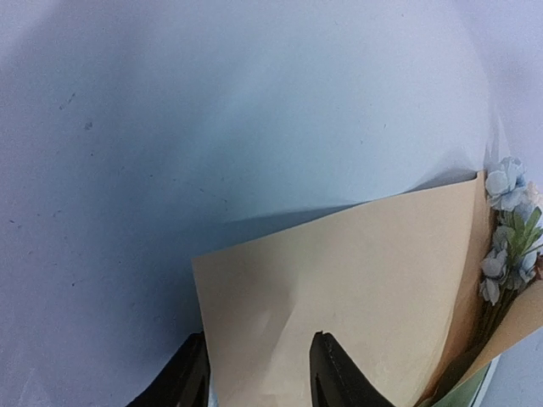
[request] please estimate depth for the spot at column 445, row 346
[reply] 9 inches
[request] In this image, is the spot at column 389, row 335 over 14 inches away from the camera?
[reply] nope
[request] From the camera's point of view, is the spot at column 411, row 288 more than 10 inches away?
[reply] nope
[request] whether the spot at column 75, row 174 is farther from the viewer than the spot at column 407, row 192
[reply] nope
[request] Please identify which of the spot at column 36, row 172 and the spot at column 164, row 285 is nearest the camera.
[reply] the spot at column 36, row 172
